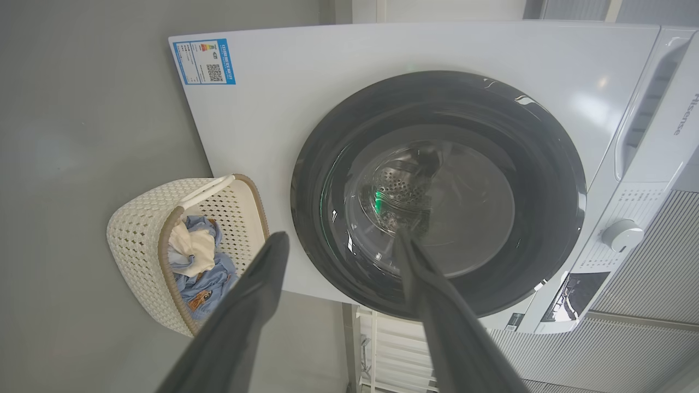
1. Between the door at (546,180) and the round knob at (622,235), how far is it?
Close to 16.8 cm.
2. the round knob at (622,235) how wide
About 5.0 cm.
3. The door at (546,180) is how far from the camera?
Looks like 36.7 cm.
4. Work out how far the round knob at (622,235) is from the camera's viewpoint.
Around 39.4 cm.
